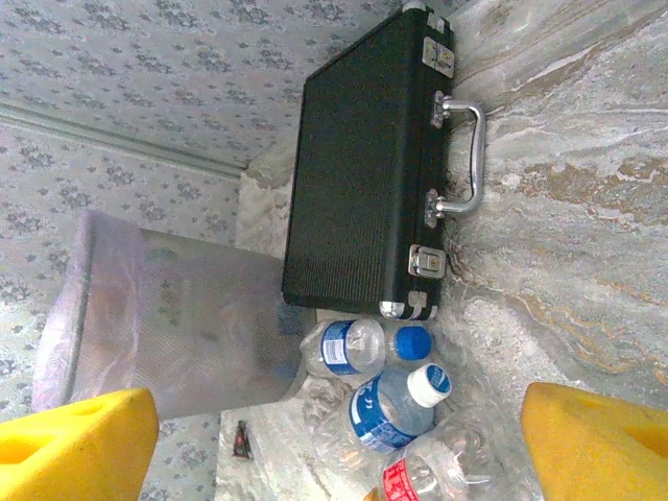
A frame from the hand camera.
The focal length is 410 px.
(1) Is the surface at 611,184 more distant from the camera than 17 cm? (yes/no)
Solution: Yes.
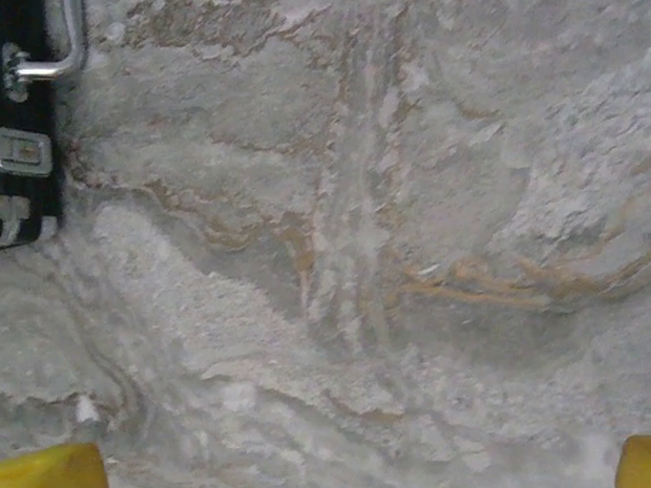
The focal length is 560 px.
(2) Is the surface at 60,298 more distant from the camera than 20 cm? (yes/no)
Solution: Yes.
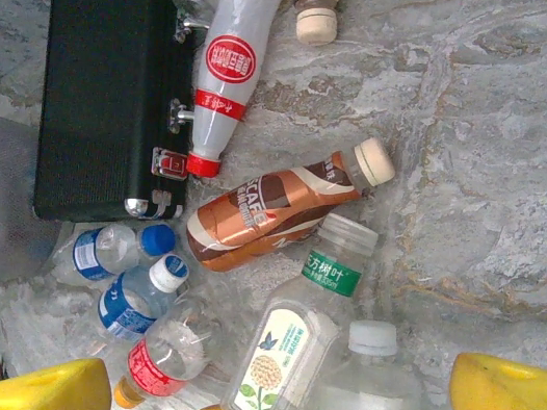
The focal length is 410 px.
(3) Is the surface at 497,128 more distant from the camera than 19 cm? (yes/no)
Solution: Yes.
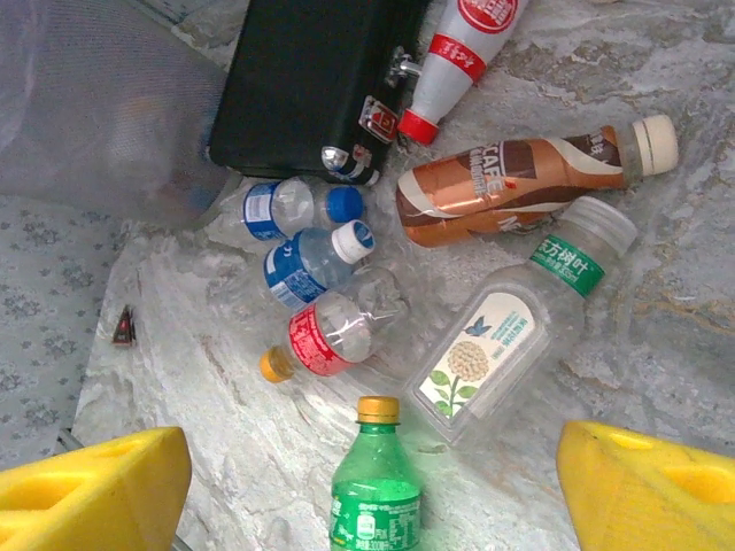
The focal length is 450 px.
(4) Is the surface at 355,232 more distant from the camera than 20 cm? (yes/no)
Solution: Yes.
